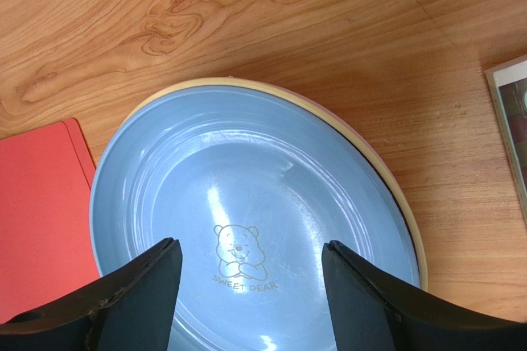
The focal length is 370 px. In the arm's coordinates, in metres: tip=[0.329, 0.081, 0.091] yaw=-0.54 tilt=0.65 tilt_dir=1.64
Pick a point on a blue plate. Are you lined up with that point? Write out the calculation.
Blue plate: at (230, 175)
Going straight down, the gripper lands at: (290, 202)
Error right in the picture ~ -0.035 m
Error up in the picture ~ 0.012 m
Picture right, in the arm's axes = (cos(yaw), sin(yaw)) = (cos(-0.54), sin(-0.54)) = (0.858, -0.514)
Picture up, in the arm's axes = (-sin(yaw), cos(yaw)) = (0.514, 0.858)
Move = error right * picture right + error up * picture up = -0.035 * (0.858, -0.514) + 0.012 * (0.514, 0.858) = (-0.024, 0.028) m
New position = tip + move = (0.329, 0.081) + (-0.024, 0.028) = (0.305, 0.109) m
Length of the move = sqrt((-0.024)**2 + 0.028**2) = 0.037 m
Lined up (within 0.02 m)? 0.037 >= 0.02, so no
